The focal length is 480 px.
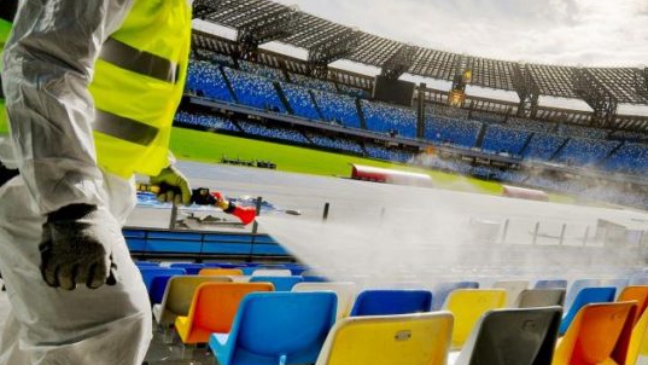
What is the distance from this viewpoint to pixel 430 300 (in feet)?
10.4

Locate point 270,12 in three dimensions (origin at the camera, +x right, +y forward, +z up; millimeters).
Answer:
(-3308, 32144, 11552)

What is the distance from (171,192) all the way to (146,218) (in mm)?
6694

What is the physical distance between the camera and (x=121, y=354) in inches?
61.8

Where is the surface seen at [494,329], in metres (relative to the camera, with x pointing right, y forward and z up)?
(0.78, 2.11, -0.65)

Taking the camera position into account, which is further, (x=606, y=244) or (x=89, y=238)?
(x=606, y=244)

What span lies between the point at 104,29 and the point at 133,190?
694mm

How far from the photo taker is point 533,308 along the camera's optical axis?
2.10m

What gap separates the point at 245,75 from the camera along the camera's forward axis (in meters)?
39.0

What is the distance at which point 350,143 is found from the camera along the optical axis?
40.5 m

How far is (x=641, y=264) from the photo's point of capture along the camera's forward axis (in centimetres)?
1108

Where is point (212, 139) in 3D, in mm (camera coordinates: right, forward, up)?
(-5871, 28252, 2598)

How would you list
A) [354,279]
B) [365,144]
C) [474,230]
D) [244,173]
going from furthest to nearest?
[365,144] > [244,173] > [474,230] > [354,279]

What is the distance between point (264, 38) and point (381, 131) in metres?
12.3

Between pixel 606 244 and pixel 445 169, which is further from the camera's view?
pixel 445 169

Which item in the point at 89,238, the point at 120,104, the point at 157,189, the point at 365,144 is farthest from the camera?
the point at 365,144

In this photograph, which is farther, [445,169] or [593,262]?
[445,169]

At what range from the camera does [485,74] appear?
38.8 m

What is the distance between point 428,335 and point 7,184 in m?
1.48

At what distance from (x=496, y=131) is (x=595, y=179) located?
9.58m

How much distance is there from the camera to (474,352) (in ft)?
6.92

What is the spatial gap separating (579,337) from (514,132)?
42.3m

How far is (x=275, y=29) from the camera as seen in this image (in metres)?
34.9
